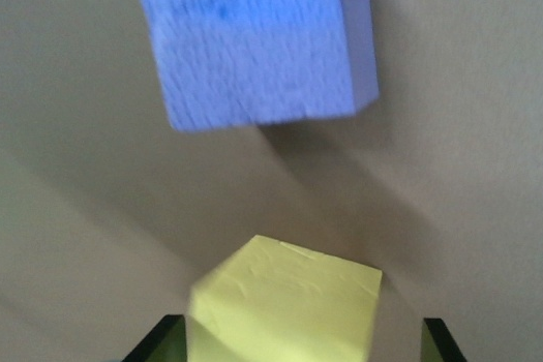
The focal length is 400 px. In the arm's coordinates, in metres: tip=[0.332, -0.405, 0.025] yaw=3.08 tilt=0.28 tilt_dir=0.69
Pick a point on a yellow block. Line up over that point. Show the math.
Yellow block: pixel (281, 319)
Where the gripper would land: (304, 338)
Error right in the image ~ -0.002 m
Error up in the image ~ 0.023 m
Image right, in the arm's axes = (cos(yaw), sin(yaw)) = (cos(3.08), sin(3.08)) = (-0.998, 0.062)
Image up, in the arm's axes = (-sin(yaw), cos(yaw)) = (-0.062, -0.998)
Move = error right * image right + error up * image up = -0.002 * (-0.998, 0.062) + 0.023 * (-0.062, -0.998) = (0.001, -0.023) m
Target = tip + move = (0.332, -0.405) + (0.001, -0.023) = (0.333, -0.428) m
Distance to move = sqrt(0.001**2 + (-0.023)**2) = 0.023 m
Lined up already (within 0.02 m)? 0.023 >= 0.02, so no
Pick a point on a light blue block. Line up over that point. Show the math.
Light blue block: pixel (261, 27)
Where the gripper would land: (304, 338)
Error right in the image ~ 0.000 m
Error up in the image ~ 0.117 m
Image right, in the arm's axes = (cos(yaw), sin(yaw)) = (cos(3.08), sin(3.08)) = (-0.998, 0.062)
Image up, in the arm's axes = (-sin(yaw), cos(yaw)) = (-0.062, -0.998)
Move = error right * image right + error up * image up = 0.000 * (-0.998, 0.062) + 0.117 * (-0.062, -0.998) = (-0.007, -0.117) m
Target = tip + move = (0.332, -0.405) + (-0.007, -0.117) = (0.325, -0.522) m
Distance to move = sqrt((-0.007)**2 + (-0.117)**2) = 0.117 m
Lined up already (within 0.02 m)? 0.117 >= 0.02, so no
